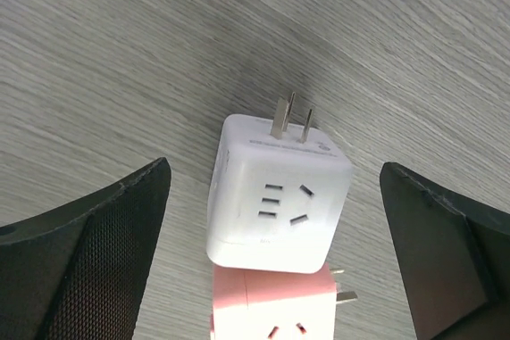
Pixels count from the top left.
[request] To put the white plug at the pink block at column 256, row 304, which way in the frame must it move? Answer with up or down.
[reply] down
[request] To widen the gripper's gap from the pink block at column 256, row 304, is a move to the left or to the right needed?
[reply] right
